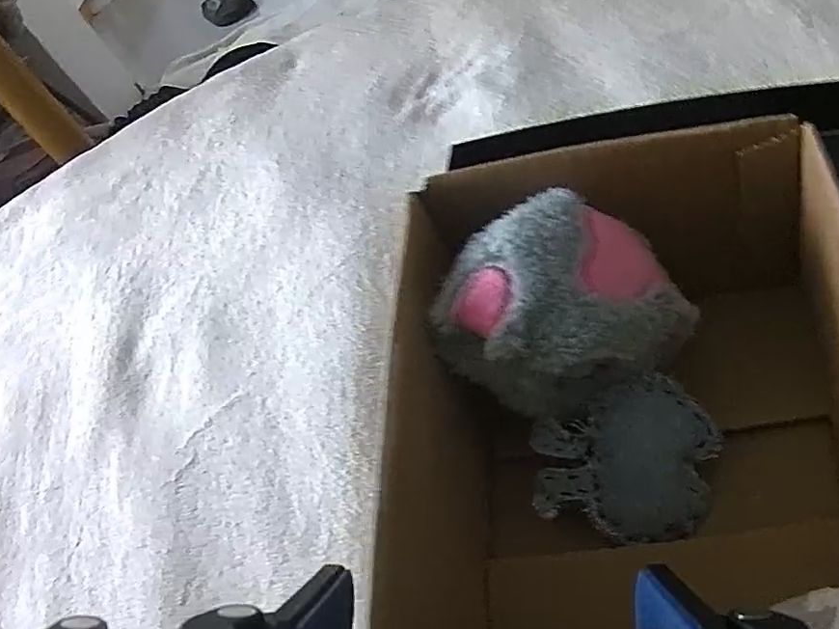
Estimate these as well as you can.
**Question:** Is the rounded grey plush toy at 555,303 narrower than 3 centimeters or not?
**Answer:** no

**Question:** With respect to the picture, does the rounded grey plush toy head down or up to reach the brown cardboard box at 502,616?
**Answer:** down

